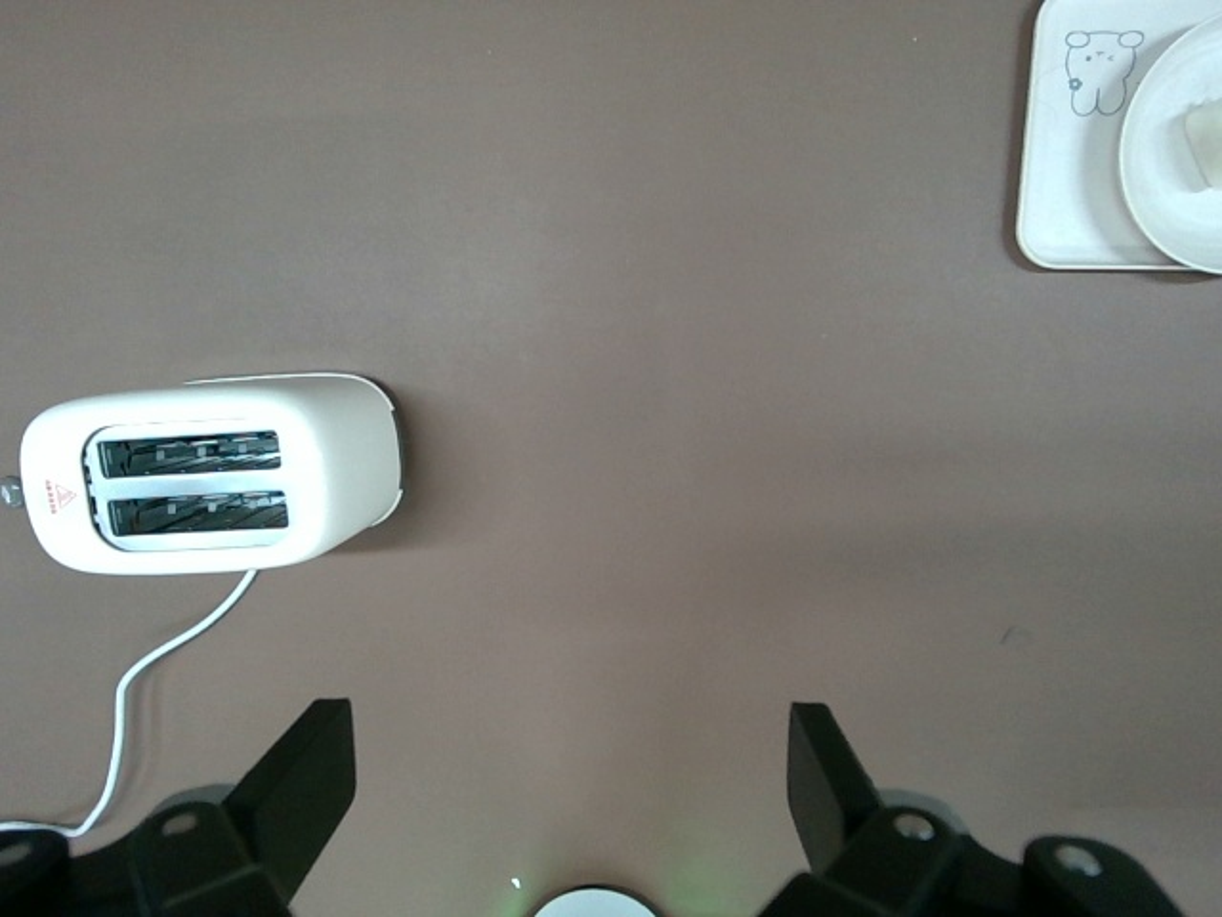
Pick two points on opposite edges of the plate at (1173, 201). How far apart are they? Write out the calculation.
True size ≈ 15.7 cm
Edges: (1170, 48), (1170, 255)
Apparent size = 255 − 48 = 207 px
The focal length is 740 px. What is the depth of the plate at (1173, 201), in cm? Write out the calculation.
Distance = focal length × true size ÷ apparent size = 740 × 15.7 ÷ 207 = 56.1 cm
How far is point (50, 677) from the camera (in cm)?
70.5
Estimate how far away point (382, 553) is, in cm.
67.4
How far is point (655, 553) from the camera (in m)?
0.664
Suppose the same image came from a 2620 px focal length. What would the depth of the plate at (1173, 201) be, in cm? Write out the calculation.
Distance = focal length × true size ÷ apparent size = 2620 × 15.7 ÷ 207 = 198.7 cm
